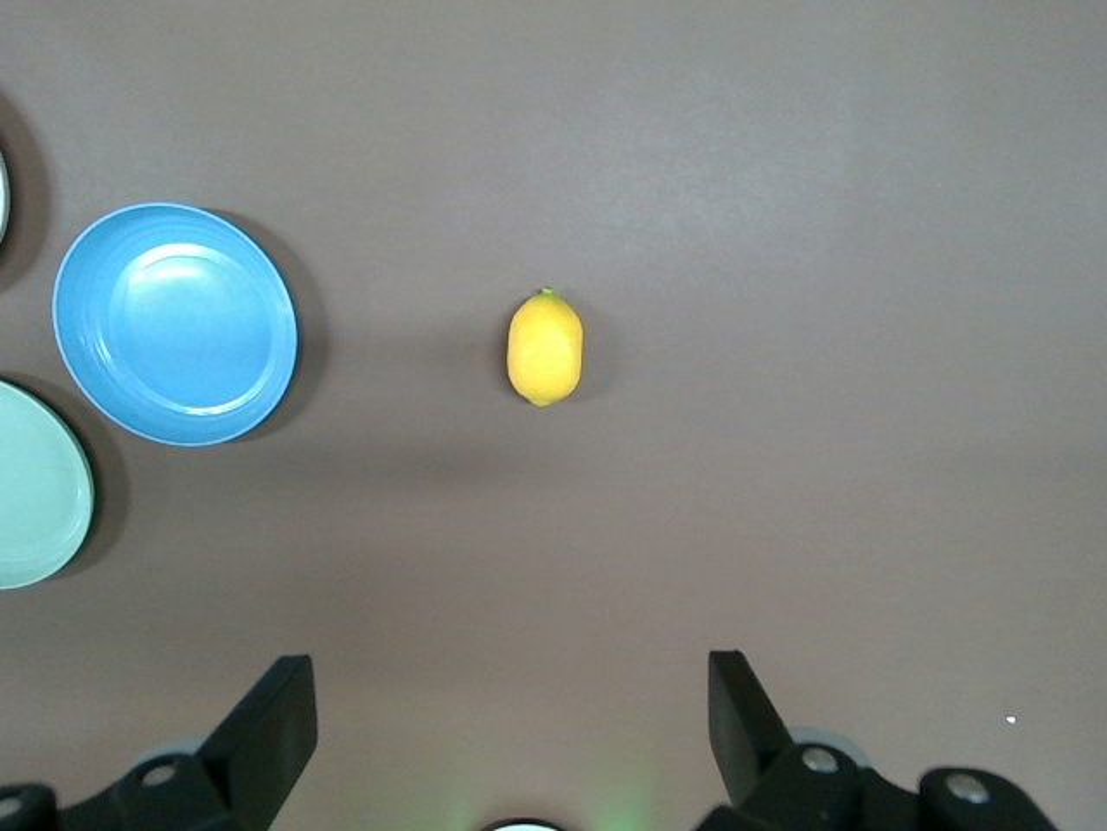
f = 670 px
- Work out how long the lemon is.
- approx. 0.093 m
- how wide is the lemon, more than 0.02 m?
- yes
- If I'm looking through this camera, how far away is the lemon?
- approx. 0.509 m
